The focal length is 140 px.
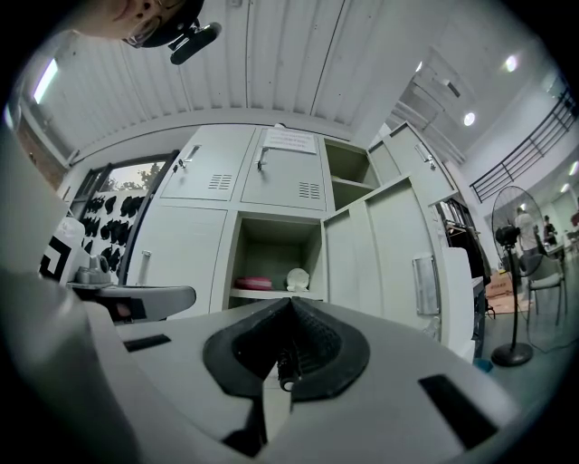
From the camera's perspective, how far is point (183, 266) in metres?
0.290

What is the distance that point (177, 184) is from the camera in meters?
0.373

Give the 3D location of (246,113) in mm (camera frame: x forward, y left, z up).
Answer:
(1202, 500, 1304)

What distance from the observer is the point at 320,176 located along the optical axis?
0.469 m

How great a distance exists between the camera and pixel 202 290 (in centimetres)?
28.0

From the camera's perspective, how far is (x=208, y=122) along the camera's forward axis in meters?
1.129

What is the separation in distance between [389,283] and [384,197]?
0.173 m

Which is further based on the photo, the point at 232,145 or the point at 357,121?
the point at 357,121

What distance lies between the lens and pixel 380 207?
0.846 ft

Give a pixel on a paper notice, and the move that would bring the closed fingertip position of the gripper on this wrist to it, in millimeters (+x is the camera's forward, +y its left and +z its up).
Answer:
(289, 140), offset (416, 0, 438)

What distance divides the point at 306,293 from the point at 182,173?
0.579m

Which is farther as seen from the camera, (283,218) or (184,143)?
(184,143)

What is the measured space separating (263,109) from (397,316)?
76.54 inches

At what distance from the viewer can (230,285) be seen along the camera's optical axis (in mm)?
318

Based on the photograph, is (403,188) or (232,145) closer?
(403,188)

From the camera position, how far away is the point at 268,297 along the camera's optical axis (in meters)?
0.347

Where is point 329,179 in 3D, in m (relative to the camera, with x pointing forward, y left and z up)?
(0.469, -0.139, 0.185)

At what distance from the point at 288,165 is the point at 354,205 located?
288 millimetres
